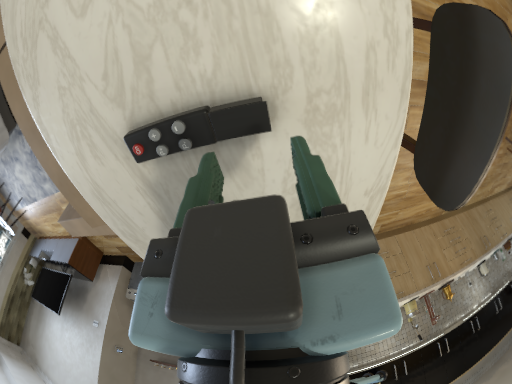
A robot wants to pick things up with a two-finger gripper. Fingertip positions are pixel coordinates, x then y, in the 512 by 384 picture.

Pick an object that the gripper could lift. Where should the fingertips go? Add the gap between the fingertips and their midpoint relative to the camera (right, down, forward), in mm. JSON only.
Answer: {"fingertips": [[182, 102], [200, 149]], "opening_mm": 70, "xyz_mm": [-81, -82, 235]}

